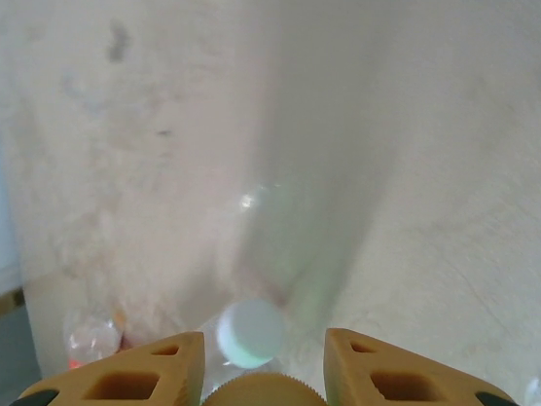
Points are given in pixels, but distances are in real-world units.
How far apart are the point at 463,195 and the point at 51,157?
0.410 m

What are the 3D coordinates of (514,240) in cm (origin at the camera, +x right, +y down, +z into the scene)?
(10.2, 1.6, 16.1)

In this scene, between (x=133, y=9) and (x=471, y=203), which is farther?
(x=133, y=9)

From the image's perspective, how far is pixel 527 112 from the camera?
144 millimetres

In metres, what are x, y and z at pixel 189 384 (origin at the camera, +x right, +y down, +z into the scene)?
(-0.017, 0.037, 0.077)

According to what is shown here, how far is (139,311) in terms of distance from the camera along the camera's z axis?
400mm

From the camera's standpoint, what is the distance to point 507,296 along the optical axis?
170 millimetres

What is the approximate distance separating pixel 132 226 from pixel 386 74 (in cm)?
26.6

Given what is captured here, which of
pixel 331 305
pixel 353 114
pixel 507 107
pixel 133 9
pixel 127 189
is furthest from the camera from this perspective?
pixel 127 189

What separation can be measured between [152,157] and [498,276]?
24.2 centimetres

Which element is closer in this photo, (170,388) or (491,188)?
(170,388)

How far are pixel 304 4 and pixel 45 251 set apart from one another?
1.650ft

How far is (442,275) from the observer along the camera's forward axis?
185 millimetres

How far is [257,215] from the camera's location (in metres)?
0.249

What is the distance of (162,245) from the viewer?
330 millimetres

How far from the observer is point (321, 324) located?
245 millimetres

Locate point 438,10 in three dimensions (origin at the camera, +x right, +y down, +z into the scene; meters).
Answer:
(0.066, -0.075, 0.151)

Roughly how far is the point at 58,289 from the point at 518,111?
58.6cm

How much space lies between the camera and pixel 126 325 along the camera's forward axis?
43.4cm

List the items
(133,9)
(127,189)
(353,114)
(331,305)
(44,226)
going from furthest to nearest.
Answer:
1. (44,226)
2. (127,189)
3. (133,9)
4. (331,305)
5. (353,114)

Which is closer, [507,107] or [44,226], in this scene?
[507,107]

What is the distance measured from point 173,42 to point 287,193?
0.398 ft

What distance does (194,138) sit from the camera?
26.2cm
